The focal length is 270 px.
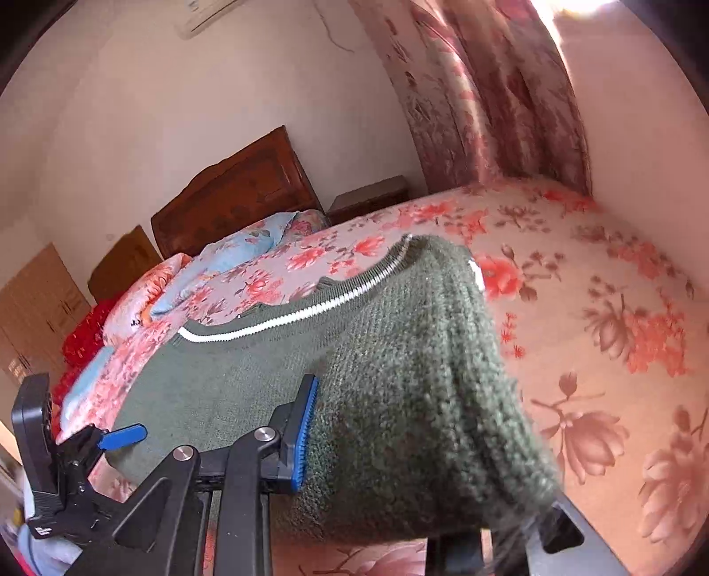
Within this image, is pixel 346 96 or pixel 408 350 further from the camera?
pixel 346 96

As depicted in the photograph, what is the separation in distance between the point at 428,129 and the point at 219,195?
4.921 feet

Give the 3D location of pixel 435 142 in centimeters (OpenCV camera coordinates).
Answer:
(36.1, -68.9, 93.4)

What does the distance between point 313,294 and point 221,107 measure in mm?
1985

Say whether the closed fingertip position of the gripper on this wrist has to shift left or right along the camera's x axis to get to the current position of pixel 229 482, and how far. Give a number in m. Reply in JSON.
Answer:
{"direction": "left", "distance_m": 0.034}

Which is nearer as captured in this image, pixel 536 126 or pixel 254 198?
pixel 536 126

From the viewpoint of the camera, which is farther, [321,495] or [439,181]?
[439,181]

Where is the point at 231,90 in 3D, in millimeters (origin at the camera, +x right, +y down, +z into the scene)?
(-808, -1520, 1302)

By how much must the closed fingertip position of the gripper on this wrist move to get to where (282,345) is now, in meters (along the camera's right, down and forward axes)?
(-0.063, -0.002, 0.123)

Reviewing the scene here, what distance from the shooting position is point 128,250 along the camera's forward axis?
2107 mm

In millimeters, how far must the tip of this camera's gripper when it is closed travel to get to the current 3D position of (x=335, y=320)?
119

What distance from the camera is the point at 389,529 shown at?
0.215ft

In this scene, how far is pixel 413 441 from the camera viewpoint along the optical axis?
7.1cm

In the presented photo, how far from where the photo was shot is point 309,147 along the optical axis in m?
1.56

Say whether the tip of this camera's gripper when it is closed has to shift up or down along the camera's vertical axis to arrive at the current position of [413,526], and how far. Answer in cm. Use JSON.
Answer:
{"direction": "down", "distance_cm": 2.9}

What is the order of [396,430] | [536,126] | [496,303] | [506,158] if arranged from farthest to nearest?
[506,158]
[536,126]
[496,303]
[396,430]

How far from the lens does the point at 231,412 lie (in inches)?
8.05

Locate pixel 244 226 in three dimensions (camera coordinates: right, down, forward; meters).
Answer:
(-0.748, -0.593, 1.799)

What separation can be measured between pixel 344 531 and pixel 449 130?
85.1 centimetres

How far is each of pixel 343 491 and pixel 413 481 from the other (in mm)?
28

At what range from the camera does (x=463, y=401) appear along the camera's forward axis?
68 mm

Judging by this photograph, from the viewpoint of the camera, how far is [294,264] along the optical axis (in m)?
0.46

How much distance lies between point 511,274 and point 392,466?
231 millimetres

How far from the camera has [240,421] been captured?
19.1cm

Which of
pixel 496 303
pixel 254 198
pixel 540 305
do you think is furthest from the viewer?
pixel 254 198

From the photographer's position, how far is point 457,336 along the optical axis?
0.09 meters

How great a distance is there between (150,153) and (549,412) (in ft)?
8.95
